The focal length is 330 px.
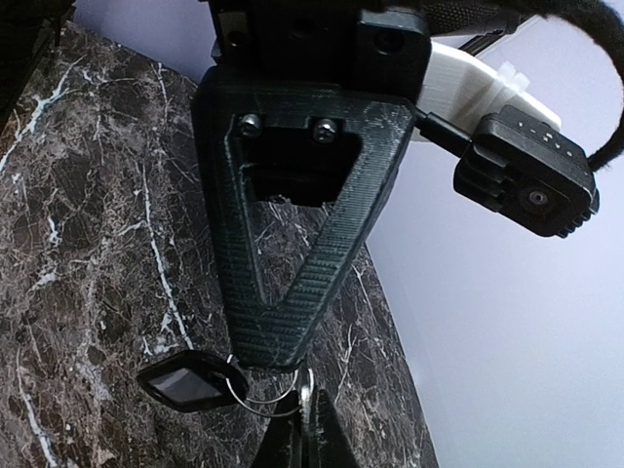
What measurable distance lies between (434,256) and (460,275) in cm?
7.3

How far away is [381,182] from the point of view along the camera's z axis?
0.083 m

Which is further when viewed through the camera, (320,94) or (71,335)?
(71,335)

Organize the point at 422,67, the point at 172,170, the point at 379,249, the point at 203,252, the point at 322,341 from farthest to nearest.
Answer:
the point at 379,249
the point at 322,341
the point at 172,170
the point at 203,252
the point at 422,67

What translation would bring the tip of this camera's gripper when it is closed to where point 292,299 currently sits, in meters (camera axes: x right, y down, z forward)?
(-0.003, -0.036, -0.014)

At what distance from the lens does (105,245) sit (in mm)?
290

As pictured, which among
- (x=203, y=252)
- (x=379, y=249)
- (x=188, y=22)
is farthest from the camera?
(x=379, y=249)

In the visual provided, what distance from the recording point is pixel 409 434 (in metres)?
0.500

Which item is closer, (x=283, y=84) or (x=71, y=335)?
(x=283, y=84)

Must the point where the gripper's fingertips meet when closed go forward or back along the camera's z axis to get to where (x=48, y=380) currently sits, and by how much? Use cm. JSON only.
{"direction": "forward", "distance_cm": 9.5}

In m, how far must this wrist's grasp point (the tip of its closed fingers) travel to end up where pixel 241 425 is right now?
0.258

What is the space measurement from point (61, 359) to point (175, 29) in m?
0.552

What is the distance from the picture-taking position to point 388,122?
0.279 ft

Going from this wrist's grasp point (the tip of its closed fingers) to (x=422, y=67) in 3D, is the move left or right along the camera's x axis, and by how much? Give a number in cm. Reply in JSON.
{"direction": "right", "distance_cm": 3.2}

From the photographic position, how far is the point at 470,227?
0.635 m

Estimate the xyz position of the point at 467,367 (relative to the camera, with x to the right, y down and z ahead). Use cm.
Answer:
(32.7, 26.2, 57.2)

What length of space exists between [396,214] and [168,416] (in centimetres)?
64.4

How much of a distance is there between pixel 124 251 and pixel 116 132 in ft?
0.549

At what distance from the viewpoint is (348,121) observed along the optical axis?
0.281 ft

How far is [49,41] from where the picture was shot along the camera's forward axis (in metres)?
0.319

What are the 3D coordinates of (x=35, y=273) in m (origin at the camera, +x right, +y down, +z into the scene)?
(-0.227, 0.033, 0.220)

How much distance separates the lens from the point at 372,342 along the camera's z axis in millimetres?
568

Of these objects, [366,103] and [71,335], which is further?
[71,335]

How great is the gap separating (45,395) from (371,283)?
60.3cm

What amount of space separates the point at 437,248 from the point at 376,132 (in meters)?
0.649

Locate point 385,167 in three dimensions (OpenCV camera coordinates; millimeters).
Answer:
(22, -17, 84)

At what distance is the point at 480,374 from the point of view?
21.68 inches
